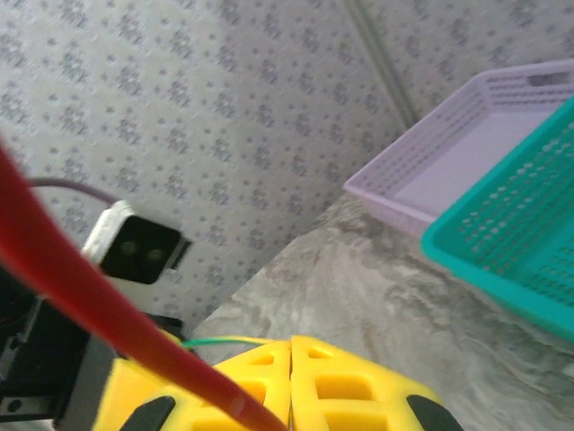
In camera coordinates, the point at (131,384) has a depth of 16.3 cm.
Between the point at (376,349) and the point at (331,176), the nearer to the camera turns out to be the point at (376,349).
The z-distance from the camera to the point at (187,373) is 4.4 cm.
